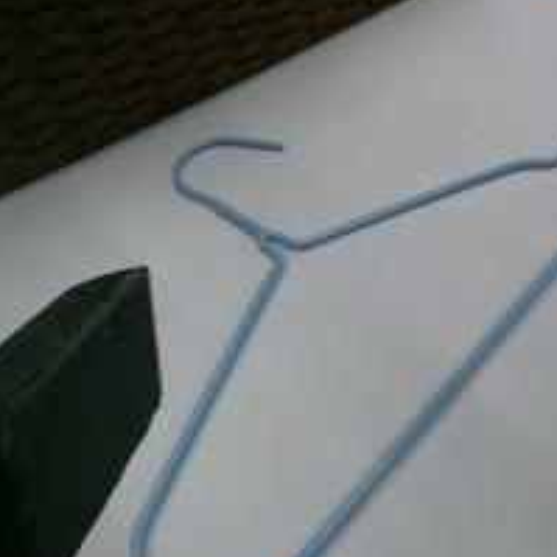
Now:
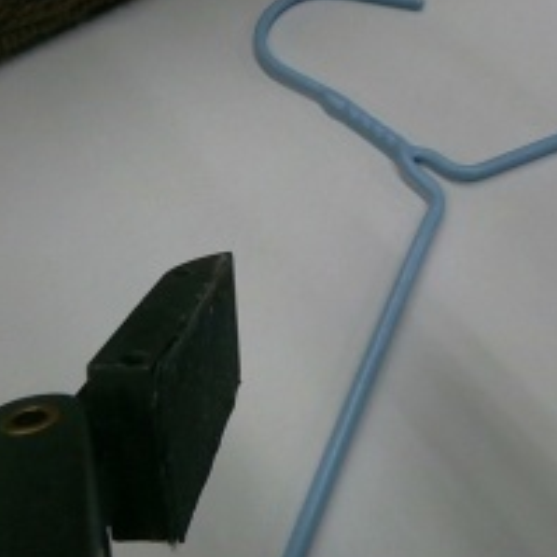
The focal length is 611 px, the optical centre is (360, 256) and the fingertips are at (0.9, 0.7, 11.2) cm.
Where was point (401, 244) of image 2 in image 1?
[255, 289]
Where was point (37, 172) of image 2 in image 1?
[25, 260]
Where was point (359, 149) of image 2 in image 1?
[235, 236]
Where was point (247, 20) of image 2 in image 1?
[169, 162]
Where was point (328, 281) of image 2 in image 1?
[207, 314]
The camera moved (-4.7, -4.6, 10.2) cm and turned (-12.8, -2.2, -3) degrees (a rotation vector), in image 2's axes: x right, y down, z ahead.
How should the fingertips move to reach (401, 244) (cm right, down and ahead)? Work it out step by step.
In image 1: (255, 289)
Lens distortion: small
Corrected for the turn = (255, 289) rotated by (12.8, 2.2, 3) degrees = (280, 147)
Parallax in x = 280 − 401 = -121 px
Pixels from centre = 280 − 360 = -80 px
Depth = (focal length × move right − pixels from centre × move ahead) ÷ parallax = (611 × (-4.7) − (-80) × 10.2) ÷ (-121) = (-2871.7 − (-816)) ÷ (-121) = -2055.7 ÷ (-121) = 17.0 cm
Right of the camera = (x − centre x) × depth ÷ focal length = (401 − 360) × 17.0 ÷ 611 = 1.1 cm
Down from the camera = (y − centre y) × depth ÷ focal length = (244 − 256) × 17.0 ÷ 611 = -0.3 cm
Offset = (right, down, depth) − fingertips = (1.1, -0.3, 17.0) − (0.9, 0.7, 11.2) = (0.2, -1.0, 5.8) cm
Would closing now pinch that exact spot? no
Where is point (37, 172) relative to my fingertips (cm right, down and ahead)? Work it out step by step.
In image 1: (25, 260)
Lens distortion: small
Corrected for the turn = (25, 260) rotated by (12.8, 2.2, 3) degrees = (50, 105)
Parallax in y = 105 − 172 = -67 px
Pixels from centre = 105 − 256 = -151 px
Depth = (focal length × move down − pixels from centre × move ahead) ÷ parallax = (611 × (-4.6) − (-151) × 10.2) ÷ (-67) = (-2810.6 − (-1540.2)) ÷ (-67) = -1270.4 ÷ (-67) = 19.0 cm
Right of the camera = (x − centre x) × depth ÷ focal length = (37 − 360) × 19.0 ÷ 611 = -10.0 cm
Down from the camera = (y − centre y) × depth ÷ focal length = (172 − 256) × 19.0 ÷ 611 = -2.6 cm
Offset = (right, down, depth) − fingertips = (-10.0, -2.6, 19.0) − (0.9, 0.7, 11.2) = (-10.9, -3.3, 7.8) cm
Would closing now pinch that exact spot? no
